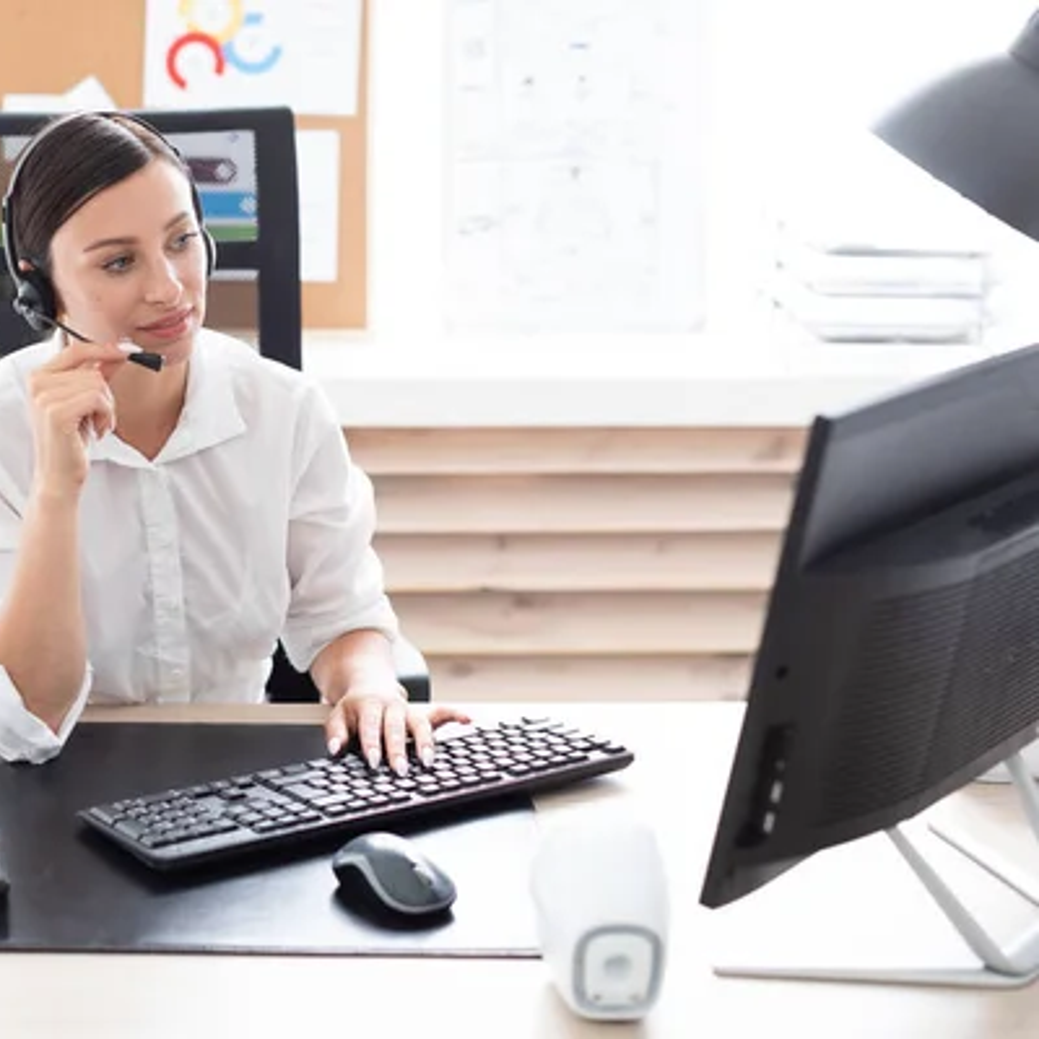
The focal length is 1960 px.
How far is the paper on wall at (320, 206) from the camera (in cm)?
289.3
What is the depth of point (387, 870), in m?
1.250
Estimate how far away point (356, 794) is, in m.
1.394
